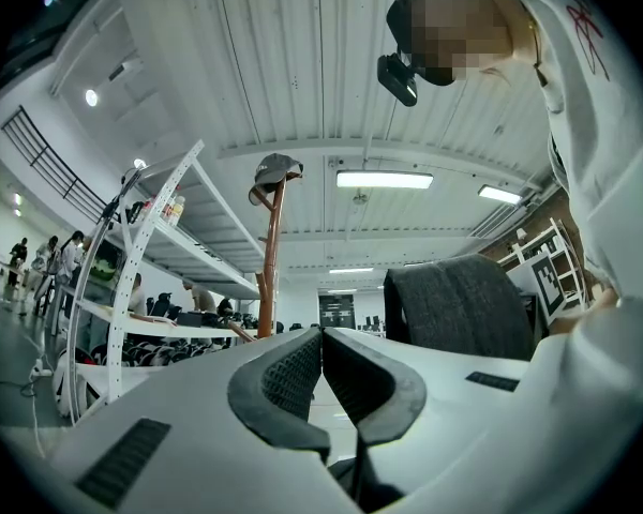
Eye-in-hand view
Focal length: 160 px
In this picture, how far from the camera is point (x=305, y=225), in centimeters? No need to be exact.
306 cm
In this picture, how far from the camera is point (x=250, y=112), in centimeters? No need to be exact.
119 cm
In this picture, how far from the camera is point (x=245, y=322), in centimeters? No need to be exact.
152 cm
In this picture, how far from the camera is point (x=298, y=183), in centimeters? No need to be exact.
212 cm
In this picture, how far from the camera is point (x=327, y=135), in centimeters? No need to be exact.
150 cm
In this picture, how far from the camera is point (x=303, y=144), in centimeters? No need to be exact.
148 cm
